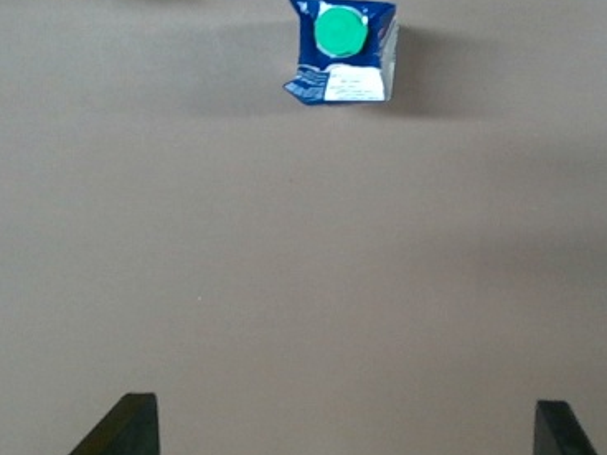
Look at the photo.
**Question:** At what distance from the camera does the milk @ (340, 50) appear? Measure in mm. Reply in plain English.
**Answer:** The camera is separated from the milk @ (340, 50) by 405 mm.

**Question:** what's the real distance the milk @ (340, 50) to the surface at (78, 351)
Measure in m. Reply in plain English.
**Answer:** The vector from the milk @ (340, 50) to the surface at (78, 351) has a length of 0.464 m.

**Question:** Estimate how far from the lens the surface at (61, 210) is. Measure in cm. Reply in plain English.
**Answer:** From the viewpoint of this photo, the surface at (61, 210) is 67.4 cm away.

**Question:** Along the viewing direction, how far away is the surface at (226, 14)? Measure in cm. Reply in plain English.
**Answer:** The surface at (226, 14) has a depth from the camera of 60.9 cm.

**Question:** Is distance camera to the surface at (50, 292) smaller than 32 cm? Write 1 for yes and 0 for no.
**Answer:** 0

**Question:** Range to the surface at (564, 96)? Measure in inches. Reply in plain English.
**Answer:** The z-distance from the camera to the surface at (564, 96) is 22.9 in.

